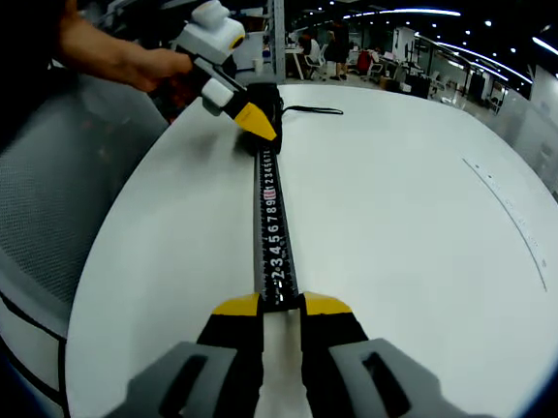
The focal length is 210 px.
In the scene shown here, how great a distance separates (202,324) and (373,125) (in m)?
0.396

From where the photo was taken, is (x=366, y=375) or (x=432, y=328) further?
(x=432, y=328)

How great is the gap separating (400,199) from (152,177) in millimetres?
313

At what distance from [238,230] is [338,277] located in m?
0.092

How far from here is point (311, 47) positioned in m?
2.981

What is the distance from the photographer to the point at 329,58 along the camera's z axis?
3847 millimetres

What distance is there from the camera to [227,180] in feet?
0.743

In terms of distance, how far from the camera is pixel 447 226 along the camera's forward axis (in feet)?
0.539

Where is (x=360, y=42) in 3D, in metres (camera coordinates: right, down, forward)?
(2.135, -4.468, 3.760)

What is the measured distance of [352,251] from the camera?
15.7 centimetres

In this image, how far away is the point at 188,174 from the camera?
239mm

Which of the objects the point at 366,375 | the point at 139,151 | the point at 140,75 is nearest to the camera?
the point at 366,375

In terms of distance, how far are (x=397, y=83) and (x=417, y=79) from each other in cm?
55.7

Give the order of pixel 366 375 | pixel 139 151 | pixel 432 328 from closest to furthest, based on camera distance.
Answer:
pixel 366 375 < pixel 432 328 < pixel 139 151

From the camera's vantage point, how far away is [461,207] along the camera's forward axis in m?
0.182

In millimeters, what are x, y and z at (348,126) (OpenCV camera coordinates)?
(121, -146, 324)

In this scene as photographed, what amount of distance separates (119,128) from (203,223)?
0.889 feet

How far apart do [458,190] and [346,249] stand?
0.212 meters

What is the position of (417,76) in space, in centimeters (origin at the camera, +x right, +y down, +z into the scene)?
(293.7, -285.9, 295.0)

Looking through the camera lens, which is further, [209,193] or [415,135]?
[415,135]

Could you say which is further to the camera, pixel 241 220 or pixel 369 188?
pixel 369 188

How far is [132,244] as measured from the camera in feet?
0.544

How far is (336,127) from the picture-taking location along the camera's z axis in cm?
32.1
